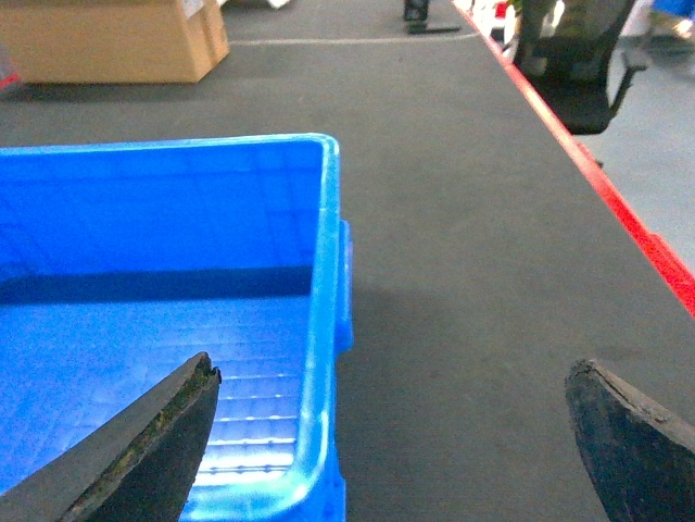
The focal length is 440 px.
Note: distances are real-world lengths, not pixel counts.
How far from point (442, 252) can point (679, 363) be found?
0.26 meters

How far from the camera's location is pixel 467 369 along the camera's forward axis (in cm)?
41.0

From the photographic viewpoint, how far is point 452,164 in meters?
0.72

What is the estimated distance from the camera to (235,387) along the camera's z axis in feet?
1.28

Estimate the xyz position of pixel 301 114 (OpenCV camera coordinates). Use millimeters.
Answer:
(-111, -317, 888)

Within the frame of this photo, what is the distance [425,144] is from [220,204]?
460 mm

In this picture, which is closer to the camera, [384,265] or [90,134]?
[384,265]

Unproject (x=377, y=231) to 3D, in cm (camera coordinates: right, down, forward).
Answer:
(2.9, -5.1, 58.0)

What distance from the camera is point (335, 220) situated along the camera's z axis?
31.4 centimetres

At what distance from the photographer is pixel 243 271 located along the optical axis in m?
0.49

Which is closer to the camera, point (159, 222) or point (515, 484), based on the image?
point (515, 484)

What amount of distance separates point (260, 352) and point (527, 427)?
0.815ft

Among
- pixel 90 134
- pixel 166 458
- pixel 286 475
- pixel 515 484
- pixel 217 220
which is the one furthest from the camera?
pixel 90 134

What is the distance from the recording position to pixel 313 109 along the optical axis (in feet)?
2.99

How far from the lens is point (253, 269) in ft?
1.63

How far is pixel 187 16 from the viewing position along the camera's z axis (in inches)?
38.29

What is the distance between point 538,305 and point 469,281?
78mm
